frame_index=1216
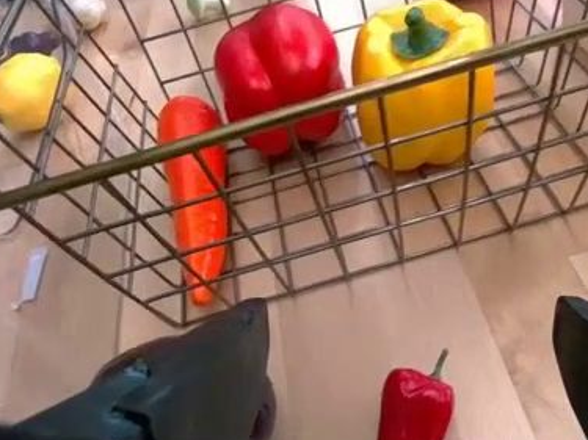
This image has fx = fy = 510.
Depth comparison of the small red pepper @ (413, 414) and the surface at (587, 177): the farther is the surface at (587, 177).
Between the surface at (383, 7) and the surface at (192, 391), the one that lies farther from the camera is the surface at (383, 7).
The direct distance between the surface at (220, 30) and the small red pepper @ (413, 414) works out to 39.0 cm.
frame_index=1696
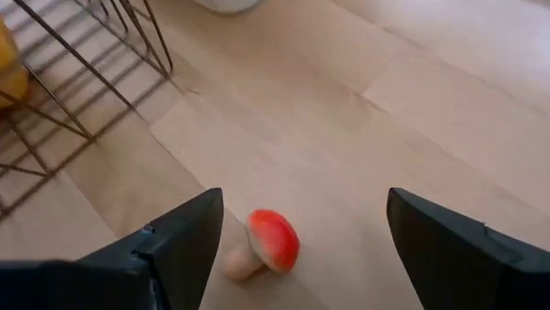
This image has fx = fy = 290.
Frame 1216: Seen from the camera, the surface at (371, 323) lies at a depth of 23.4 cm.
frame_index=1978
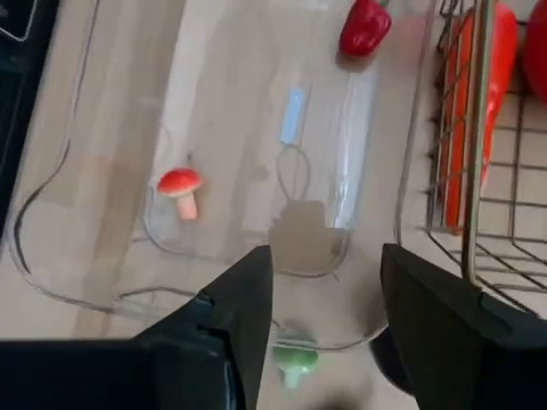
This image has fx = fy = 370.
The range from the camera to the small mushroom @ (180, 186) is 23.5 cm.
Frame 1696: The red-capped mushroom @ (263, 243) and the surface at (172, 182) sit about 6.7 cm from each other.
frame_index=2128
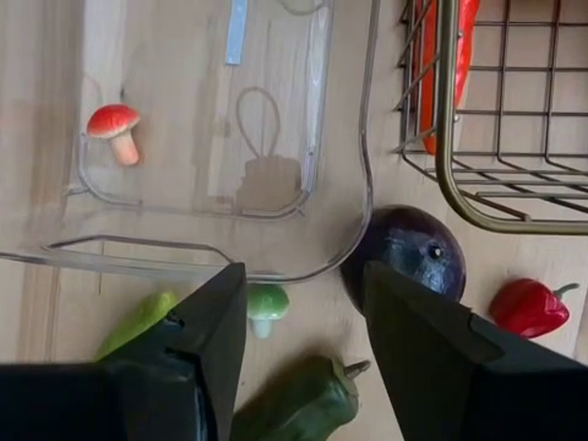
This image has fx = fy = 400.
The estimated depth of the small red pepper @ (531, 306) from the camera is 23.6 cm.
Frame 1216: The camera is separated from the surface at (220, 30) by 46.9 cm.
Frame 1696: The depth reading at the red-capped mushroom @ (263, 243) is 11.8 cm.
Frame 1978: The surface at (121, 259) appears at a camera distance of 26.3 cm.
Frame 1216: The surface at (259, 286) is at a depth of 26.7 cm.
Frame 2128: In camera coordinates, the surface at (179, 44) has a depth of 23.3 cm.
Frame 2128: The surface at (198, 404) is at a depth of 6.0 cm.
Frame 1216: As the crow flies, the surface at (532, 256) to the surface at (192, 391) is 20.7 cm.
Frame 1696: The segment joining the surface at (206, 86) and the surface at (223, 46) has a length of 3.2 cm.
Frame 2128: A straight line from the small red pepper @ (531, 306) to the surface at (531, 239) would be 4.3 cm long.
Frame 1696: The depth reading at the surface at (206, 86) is 18.0 cm.
